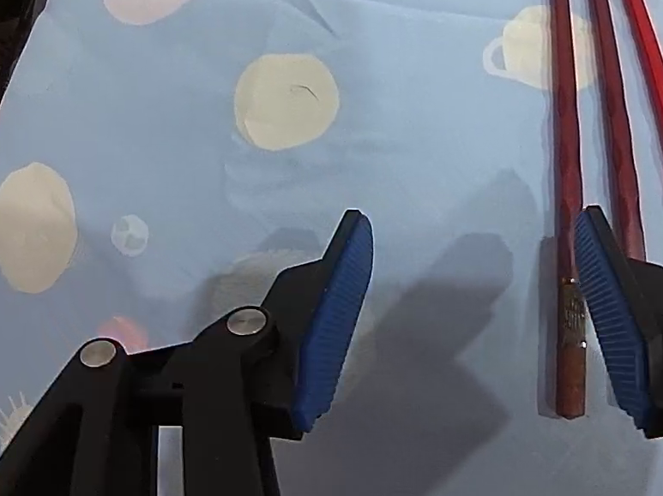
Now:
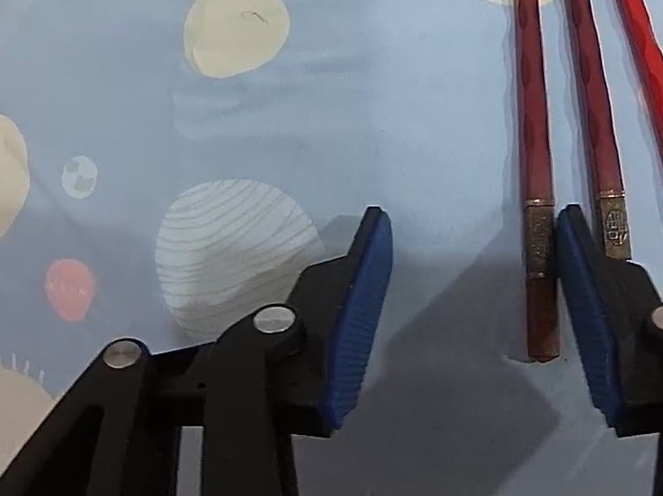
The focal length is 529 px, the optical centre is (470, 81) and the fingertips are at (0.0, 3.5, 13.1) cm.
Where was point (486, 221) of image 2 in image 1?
[522, 294]
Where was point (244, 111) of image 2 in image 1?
[296, 186]
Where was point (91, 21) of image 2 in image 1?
[137, 80]
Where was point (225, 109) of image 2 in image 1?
[277, 182]
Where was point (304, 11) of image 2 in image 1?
[353, 89]
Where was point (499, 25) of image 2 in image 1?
[538, 110]
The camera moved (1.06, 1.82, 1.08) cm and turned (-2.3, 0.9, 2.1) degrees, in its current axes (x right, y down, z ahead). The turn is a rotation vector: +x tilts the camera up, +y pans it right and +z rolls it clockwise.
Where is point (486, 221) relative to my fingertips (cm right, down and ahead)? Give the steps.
Match in image 1: (522, 294)
Lens distortion: too large to triangulate
Estimated depth ≈ 12.9 cm
Right of the camera = (x - centre x) * depth / focal length = (486 - 470) * 12.9 / 529 = 0.4 cm
Down from the camera = (y - centre y) * depth / focal length = (221 - 81) * 12.9 / 529 = 3.4 cm
Offset = (right, down, depth) - fingertips = (0.4, 3.4, 12.9) - (0.0, 3.5, 13.1) = (0.4, -0.1, -0.2) cm
Between the fingers? yes
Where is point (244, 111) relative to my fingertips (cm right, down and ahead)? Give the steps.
Match in image 1: (296, 186)
Lens distortion: large, but it mostly cancels out here
With the camera's turn undone = (296, 186) rotated by (2.3, -0.9, -2.1) degrees = (292, 171)
Shift in y = 171 - 111 = 60 px
Pixels from centre = 171 - 81 = 90 px
Depth = (focal length * move down - pixels from centre * move ahead) / shift = (529 * 1.82 - 90 * 1.08) / 60 = (962.78 - 97.2) / 60 = 865.58 / 60 = 14.4 cm
Right of the camera ≈ -6.6 cm
Down from the camera ≈ 0.9 cm
Offset = (right, down, depth) - fingertips = (-6.6, 0.9, 14.4) - (0.0, 3.5, 13.1) = (-6.6, -2.6, 1.3) cm
Between the fingers? no
